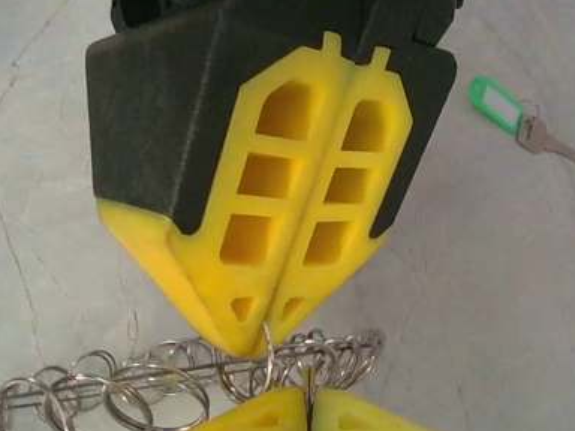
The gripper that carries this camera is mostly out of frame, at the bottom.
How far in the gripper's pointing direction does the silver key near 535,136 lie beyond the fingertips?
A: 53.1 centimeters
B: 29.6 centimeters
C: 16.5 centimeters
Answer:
B
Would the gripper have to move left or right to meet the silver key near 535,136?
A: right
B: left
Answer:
A
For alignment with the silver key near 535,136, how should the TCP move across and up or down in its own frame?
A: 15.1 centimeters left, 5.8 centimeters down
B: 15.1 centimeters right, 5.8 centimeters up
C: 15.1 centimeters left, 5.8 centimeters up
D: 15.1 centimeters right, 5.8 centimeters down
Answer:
D
